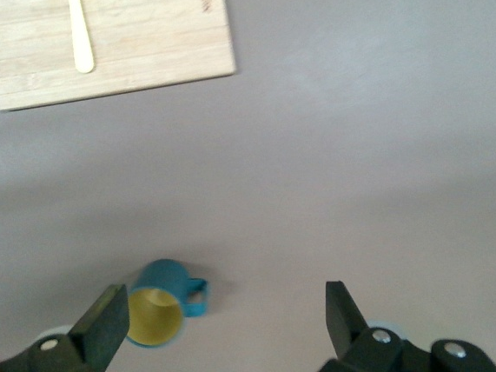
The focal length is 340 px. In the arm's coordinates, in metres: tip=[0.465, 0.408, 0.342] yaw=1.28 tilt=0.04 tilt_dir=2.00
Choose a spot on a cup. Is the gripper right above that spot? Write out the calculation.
Cup: at (159, 308)
Going straight down, the gripper lands at: (236, 184)
Offset right in the picture ≈ -0.108 m
Offset up in the picture ≈ -0.165 m
Picture right, in the arm's axes = (cos(yaw), sin(yaw)) = (cos(1.28), sin(1.28)) = (0.287, 0.958)
Picture up, in the arm's axes = (-sin(yaw), cos(yaw)) = (-0.958, 0.287)
Move = offset right × picture right + offset up × picture up = -0.108 × (0.287, 0.958) + (-0.165) × (-0.958, 0.287) = (0.127, -0.151) m
Target = tip + move = (0.465, 0.408) + (0.127, -0.151) = (0.592, 0.257) m
Length of the move = √(0.127² + (-0.151)²) = 0.197 m
Lined up (within 0.02 m)? 0.197 ≥ 0.02, so no
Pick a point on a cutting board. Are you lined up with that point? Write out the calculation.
Cutting board: at (155, 10)
Going straight down, the gripper lands at: (236, 184)
Offset right in the picture ≈ -0.103 m
Offset up in the picture ≈ 0.240 m
Picture right, in the arm's axes = (cos(yaw), sin(yaw)) = (cos(1.28), sin(1.28)) = (0.287, 0.958)
Picture up, in the arm's axes = (-sin(yaw), cos(yaw)) = (-0.958, 0.287)
Move = offset right × picture right + offset up × picture up = -0.103 × (0.287, 0.958) + 0.240 × (-0.958, 0.287) = (-0.259, -0.030) m
Target = tip + move = (0.465, 0.408) + (-0.259, -0.030) = (0.206, 0.378) m
Length of the move = √((-0.259)² + (-0.030)²) = 0.261 m
Lined up (within 0.02 m)? 0.261 ≥ 0.02, so no
